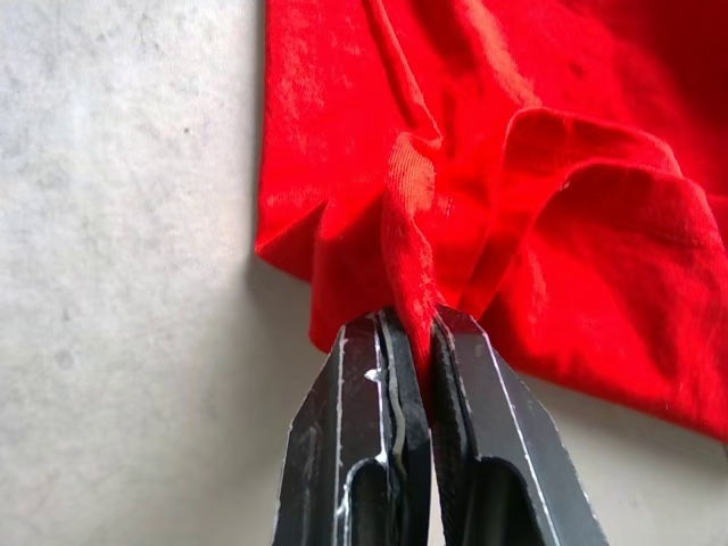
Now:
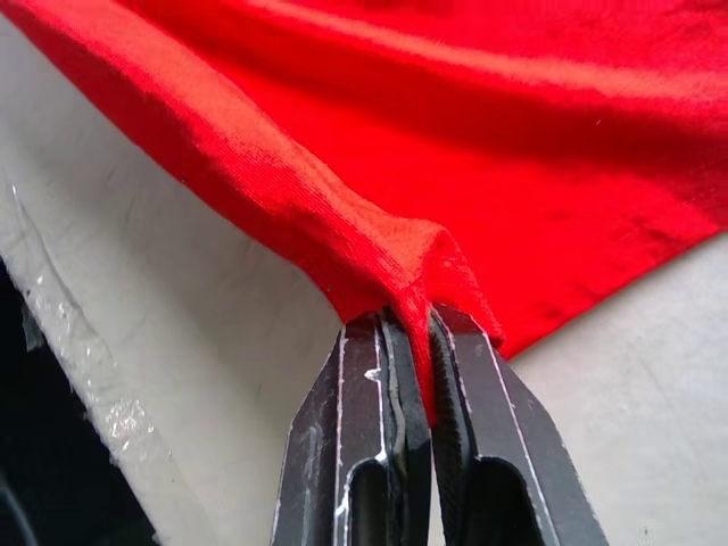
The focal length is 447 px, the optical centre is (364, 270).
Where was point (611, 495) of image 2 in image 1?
out of view
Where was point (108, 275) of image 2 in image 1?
out of view
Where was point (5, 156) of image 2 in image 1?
out of view
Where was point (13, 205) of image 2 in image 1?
out of view
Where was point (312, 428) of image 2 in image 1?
on the gripper
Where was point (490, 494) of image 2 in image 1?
on the gripper
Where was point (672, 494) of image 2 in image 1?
out of view
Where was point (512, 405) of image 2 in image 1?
on the gripper
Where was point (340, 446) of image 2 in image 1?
on the gripper
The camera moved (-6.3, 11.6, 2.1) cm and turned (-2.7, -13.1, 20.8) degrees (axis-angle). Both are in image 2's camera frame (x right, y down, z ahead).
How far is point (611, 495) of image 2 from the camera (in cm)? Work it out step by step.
Match in image 1: out of view, so can't triangulate
Depth by eye ≈ 13.1 cm
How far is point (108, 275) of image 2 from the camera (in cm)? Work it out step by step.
Match in image 1: out of view, so can't triangulate
Depth by eye ≈ 19.0 cm
